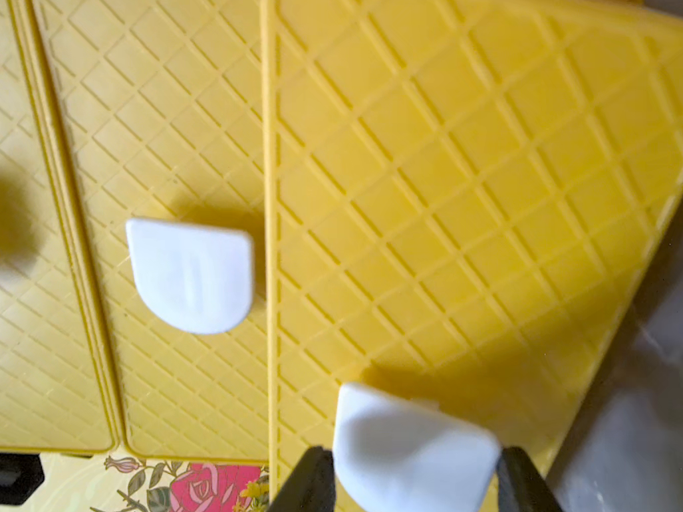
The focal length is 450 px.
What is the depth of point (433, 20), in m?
0.066
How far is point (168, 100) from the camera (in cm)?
12.4
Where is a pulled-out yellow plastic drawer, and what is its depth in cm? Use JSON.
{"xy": [491, 119], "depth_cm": 7.2}
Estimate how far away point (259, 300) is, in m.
0.158
